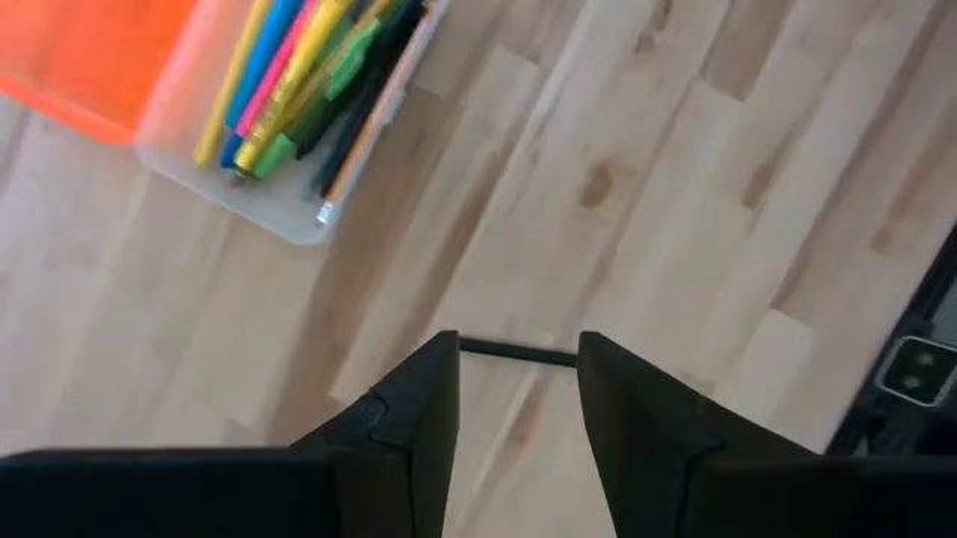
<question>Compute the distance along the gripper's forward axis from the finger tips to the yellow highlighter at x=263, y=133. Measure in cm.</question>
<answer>23.3 cm</answer>
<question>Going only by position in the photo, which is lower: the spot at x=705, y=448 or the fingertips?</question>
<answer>the spot at x=705, y=448</answer>
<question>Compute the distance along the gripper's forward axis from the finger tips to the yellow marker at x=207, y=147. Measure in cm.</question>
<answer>23.6 cm</answer>
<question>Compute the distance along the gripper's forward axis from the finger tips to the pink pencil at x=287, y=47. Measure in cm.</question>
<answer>24.5 cm</answer>
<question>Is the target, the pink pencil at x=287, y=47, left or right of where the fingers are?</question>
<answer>left</answer>
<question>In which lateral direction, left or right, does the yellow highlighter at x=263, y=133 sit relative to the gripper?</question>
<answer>left</answer>
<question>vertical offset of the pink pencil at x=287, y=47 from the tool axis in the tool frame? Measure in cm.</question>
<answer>up 8.7 cm</answer>
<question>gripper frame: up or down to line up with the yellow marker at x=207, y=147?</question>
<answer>up</answer>
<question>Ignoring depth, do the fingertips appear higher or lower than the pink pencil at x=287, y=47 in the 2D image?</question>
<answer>lower</answer>
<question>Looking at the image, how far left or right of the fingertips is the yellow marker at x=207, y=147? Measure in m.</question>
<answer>left 0.196 m</answer>
